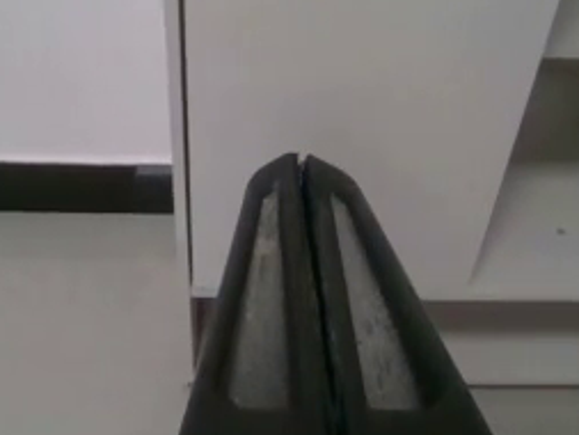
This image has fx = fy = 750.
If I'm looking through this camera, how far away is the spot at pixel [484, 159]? 0.63 m.
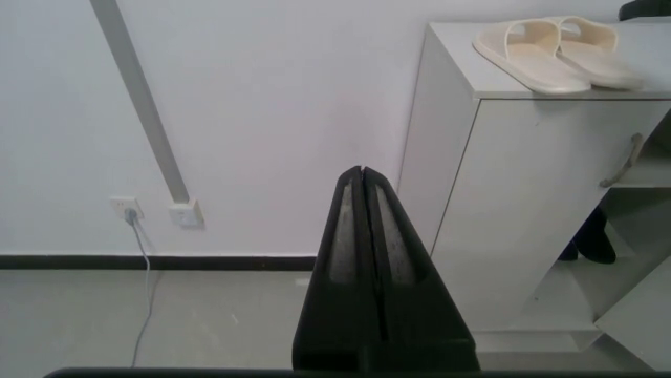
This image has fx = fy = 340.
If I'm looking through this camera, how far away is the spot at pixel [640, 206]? 0.81 m.
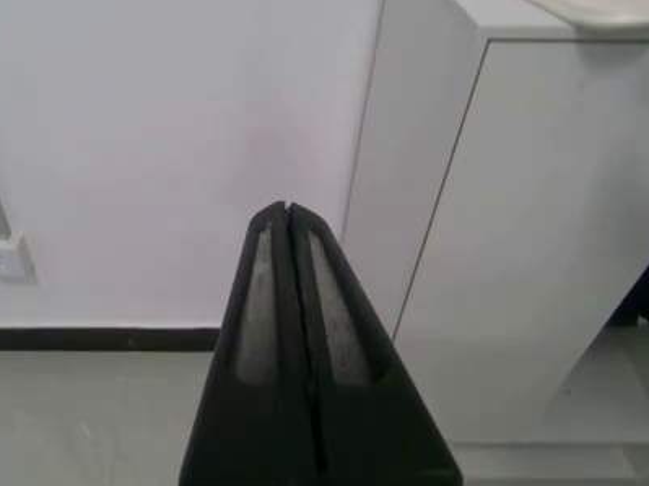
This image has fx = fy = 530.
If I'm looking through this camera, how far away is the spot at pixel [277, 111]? 0.80 m.
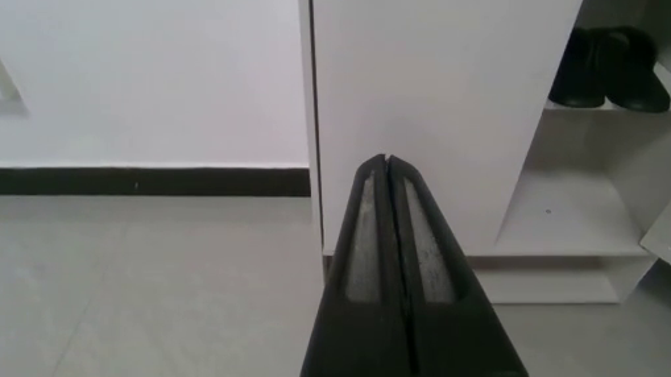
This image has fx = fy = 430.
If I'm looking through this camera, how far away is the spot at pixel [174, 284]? 0.81 m.
